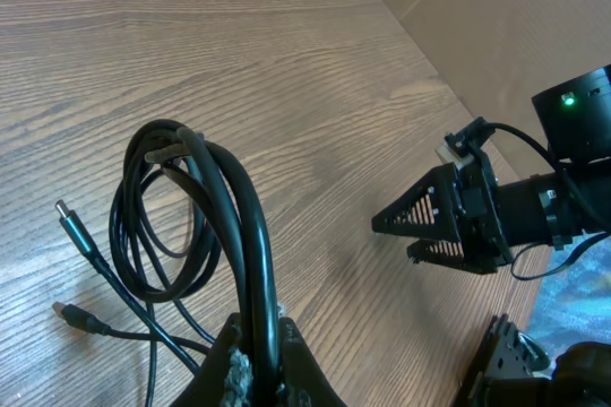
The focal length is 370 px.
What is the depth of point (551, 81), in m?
0.694
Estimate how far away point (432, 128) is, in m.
0.686
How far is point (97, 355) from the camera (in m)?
0.268
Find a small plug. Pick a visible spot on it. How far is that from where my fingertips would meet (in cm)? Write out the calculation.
Where the fingertips would meet: at (264, 334), depth: about 9.5 cm
Small plug: at (79, 318), depth: about 26.8 cm
Forward = object depth - fingertip depth = 26.8 - 9.5 = 17.3 cm
Right of the fingertips: about -13.7 cm
Down from the fingertips: about 5.0 cm
Distance = sqrt(forward^2 + right^2 + down^2) = sqrt(17.3^2 + (-13.7)^2 + 5.0^2) = 22.6 cm
